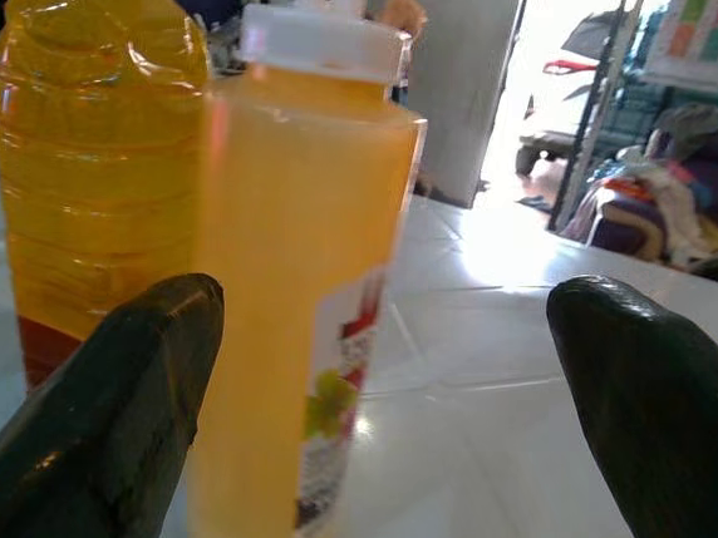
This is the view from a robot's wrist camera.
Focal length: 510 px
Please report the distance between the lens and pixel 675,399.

66 mm.

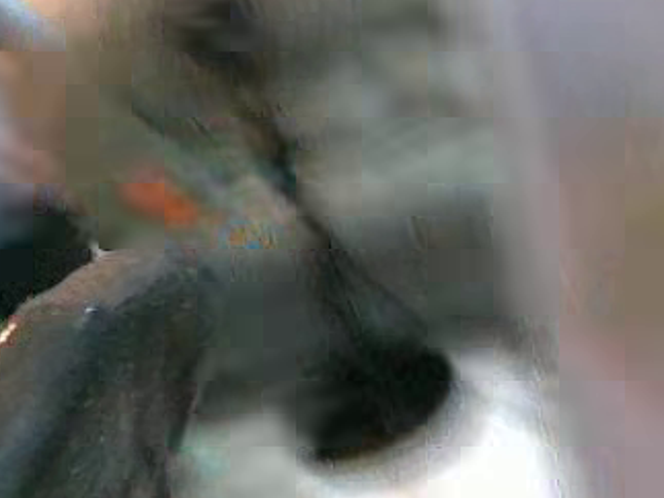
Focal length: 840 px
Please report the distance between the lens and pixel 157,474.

90 mm.

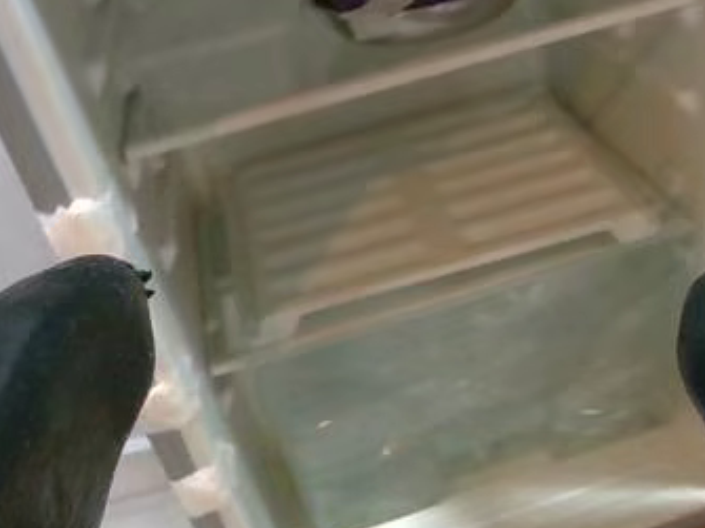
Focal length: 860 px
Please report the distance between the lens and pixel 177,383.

525 mm.

